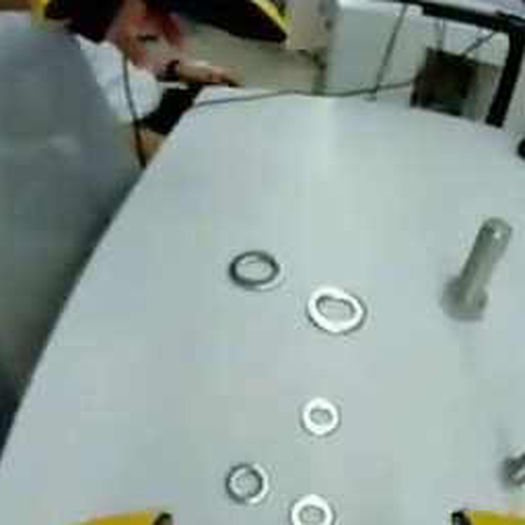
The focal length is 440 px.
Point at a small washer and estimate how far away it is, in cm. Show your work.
Pixel: (330, 293)
Edge pixels: (307, 310), (363, 310)
Apparent size = 363 - 307 = 56 px
True size ≈ 3.4 cm
Depth = focal length × true size / apparent size = 440 × 3.4 / 56 = 26.7 cm
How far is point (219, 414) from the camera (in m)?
0.206
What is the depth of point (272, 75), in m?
2.850
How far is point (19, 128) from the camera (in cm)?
24.6
